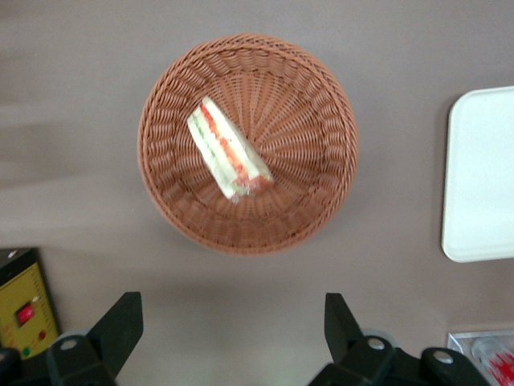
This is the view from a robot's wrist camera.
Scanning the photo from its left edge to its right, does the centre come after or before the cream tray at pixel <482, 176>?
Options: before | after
before
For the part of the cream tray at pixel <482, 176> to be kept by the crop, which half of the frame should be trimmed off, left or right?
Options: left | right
left
